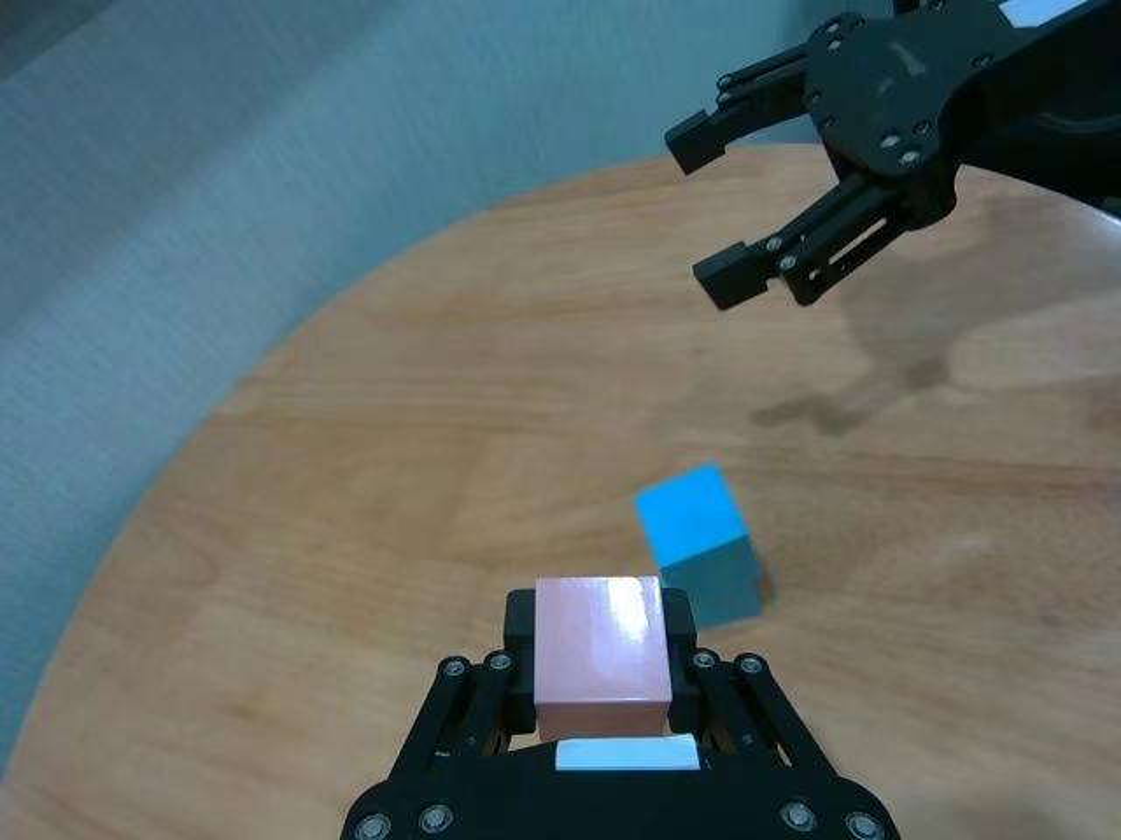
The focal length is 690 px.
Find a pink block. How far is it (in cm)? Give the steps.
Location: (601, 660)
Endpoints: (534, 659), (665, 657)
Size in pixels = √((665 − 534)² + (659 − 657)²) = 131 px
True size ≈ 2.9 cm
Depth = focal length × true size ÷ size in pixels = 690 × 2.9 ÷ 131 = 15.3 cm
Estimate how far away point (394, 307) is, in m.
0.474
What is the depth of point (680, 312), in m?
0.367
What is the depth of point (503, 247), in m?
0.468
